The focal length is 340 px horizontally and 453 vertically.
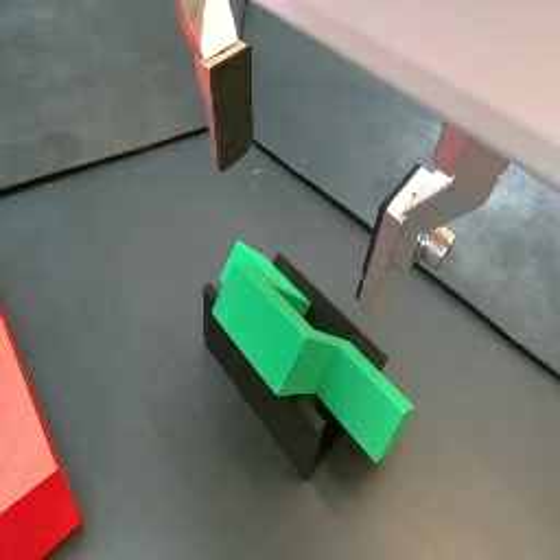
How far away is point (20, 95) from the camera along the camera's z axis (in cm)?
39.4

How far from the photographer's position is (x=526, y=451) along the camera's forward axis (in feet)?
0.88

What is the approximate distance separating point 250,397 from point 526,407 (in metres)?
0.24

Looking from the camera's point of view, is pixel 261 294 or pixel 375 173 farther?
pixel 375 173

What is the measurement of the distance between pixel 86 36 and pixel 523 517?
0.59m

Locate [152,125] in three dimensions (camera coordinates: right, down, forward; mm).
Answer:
(-172, -167, 483)

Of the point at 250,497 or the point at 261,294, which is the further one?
the point at 250,497

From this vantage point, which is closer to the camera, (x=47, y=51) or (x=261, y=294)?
(x=261, y=294)

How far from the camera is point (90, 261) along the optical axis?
0.34 meters

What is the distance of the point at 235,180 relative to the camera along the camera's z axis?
1.519 feet

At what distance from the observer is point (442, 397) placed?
28.9 cm

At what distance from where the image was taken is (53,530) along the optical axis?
0.18 m

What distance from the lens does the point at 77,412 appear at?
0.24 meters

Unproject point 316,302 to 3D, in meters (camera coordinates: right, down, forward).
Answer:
(0.036, 0.013, 0.292)

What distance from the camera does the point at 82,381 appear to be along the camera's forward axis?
0.849 ft

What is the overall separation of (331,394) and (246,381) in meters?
0.07

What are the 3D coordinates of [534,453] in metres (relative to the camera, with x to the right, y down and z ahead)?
(0.205, 0.101, 0.266)

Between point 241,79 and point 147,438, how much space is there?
0.621 feet

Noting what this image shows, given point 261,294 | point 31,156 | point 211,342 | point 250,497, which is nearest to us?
point 261,294

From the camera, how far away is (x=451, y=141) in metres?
0.09

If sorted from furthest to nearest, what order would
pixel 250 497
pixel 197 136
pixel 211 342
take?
pixel 197 136 > pixel 211 342 > pixel 250 497

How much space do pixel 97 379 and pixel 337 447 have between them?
0.613 feet

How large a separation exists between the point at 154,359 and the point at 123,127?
292 millimetres
